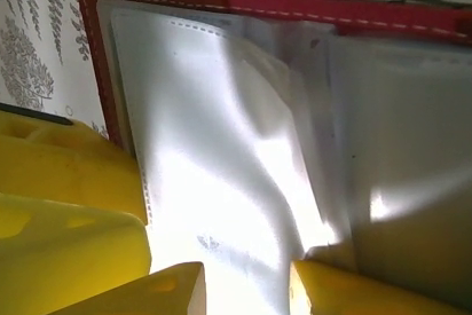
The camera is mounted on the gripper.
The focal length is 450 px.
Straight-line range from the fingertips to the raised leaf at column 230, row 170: 0.024 m.
